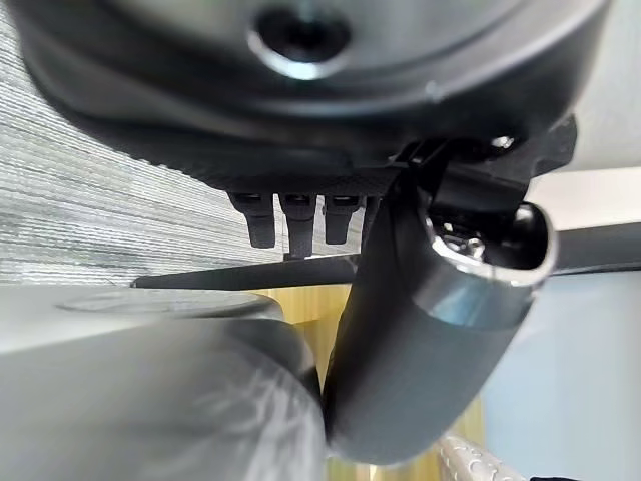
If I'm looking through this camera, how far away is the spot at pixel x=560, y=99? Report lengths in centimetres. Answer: 4.9 cm
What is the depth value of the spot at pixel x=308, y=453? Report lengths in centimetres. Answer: 6.8 cm
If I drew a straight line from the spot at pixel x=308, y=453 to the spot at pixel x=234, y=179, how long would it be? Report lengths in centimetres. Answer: 6.5 cm
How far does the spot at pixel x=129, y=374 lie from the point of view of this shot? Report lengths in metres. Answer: 0.071 m
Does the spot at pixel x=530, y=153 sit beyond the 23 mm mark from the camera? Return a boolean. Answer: true
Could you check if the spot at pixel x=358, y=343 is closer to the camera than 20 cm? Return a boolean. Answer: true
